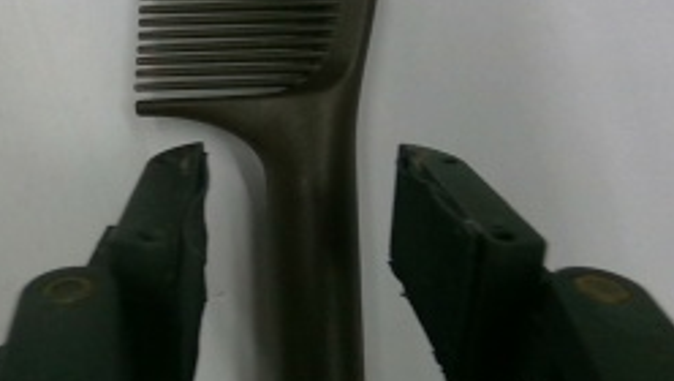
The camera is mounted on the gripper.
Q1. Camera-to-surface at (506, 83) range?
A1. Roughly 139 millimetres from the viewpoint.

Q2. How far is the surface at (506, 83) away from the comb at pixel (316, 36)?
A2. roughly 45 millimetres

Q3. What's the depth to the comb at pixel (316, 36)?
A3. 126 millimetres, roughly.

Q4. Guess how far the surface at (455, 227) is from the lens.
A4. Estimated at 81 millimetres.

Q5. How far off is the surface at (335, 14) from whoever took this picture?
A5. 126 millimetres from the camera.

